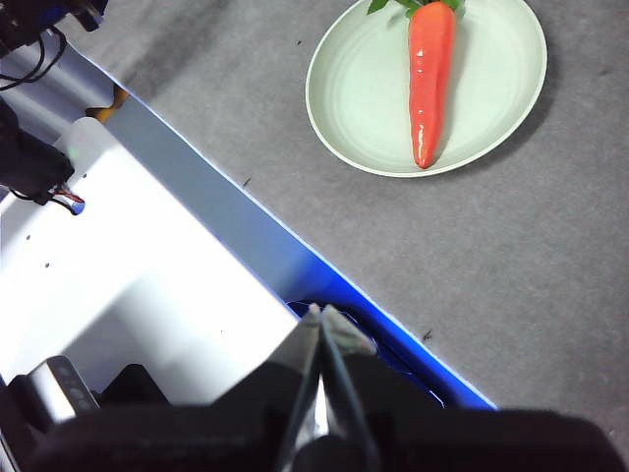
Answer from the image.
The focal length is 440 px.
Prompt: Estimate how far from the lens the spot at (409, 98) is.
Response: 37.7 cm

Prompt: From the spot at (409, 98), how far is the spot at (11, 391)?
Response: 40.5 cm

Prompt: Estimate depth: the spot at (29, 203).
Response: 51.1 cm

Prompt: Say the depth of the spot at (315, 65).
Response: 42.0 cm

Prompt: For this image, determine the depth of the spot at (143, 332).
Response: 40.8 cm

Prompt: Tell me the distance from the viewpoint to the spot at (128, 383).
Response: 39.7 cm

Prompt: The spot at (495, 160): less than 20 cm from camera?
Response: No

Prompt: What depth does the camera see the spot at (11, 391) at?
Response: 35.6 cm

